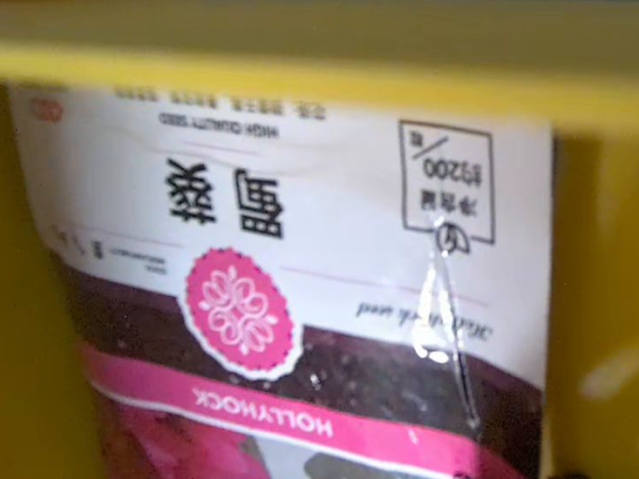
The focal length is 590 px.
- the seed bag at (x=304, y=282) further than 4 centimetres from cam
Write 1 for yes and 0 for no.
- 1
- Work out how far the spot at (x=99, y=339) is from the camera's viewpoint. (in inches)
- approx. 4.9 inches
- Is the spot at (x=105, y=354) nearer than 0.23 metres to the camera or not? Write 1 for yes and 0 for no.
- 1
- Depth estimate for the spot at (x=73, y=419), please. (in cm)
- approx. 13.3 centimetres
